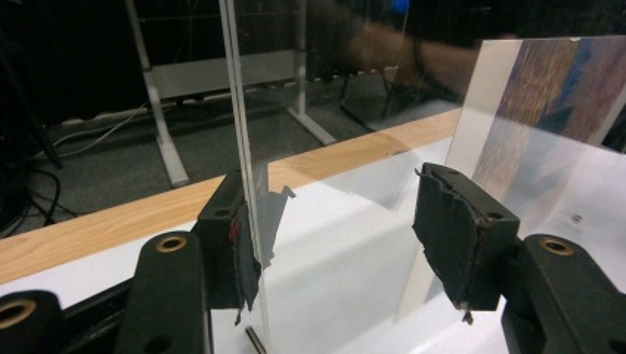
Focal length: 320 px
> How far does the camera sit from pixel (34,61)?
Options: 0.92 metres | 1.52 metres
1.52 metres
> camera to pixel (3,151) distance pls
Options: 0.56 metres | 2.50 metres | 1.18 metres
1.18 metres
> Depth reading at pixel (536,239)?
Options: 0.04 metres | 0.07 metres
0.07 metres
